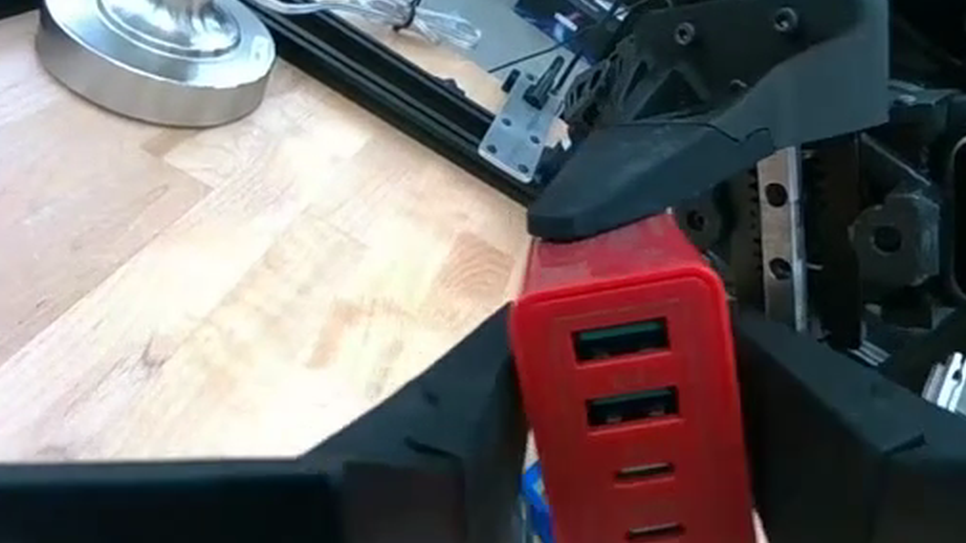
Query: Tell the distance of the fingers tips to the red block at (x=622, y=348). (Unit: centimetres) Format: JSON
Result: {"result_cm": 2.9}
